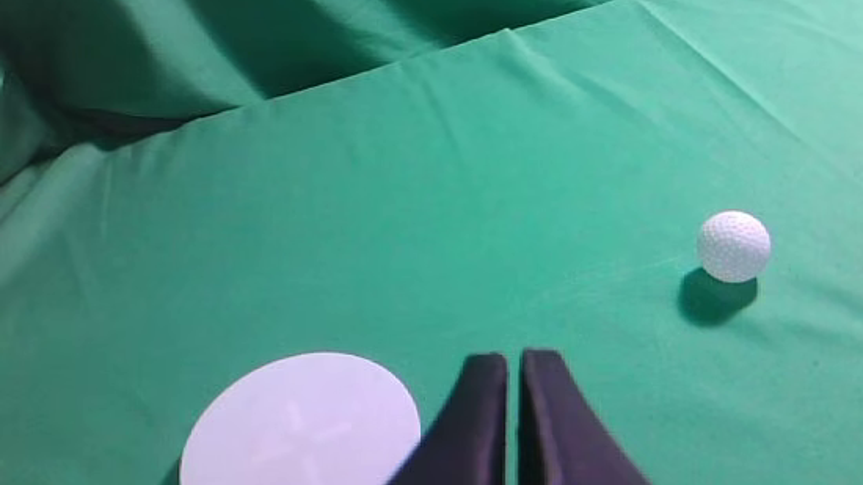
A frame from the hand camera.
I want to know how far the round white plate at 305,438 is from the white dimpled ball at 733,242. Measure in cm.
about 25.0cm
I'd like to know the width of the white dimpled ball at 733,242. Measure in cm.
about 3.8cm
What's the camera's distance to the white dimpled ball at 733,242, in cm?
about 42.6cm
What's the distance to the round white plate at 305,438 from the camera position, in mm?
about 393mm
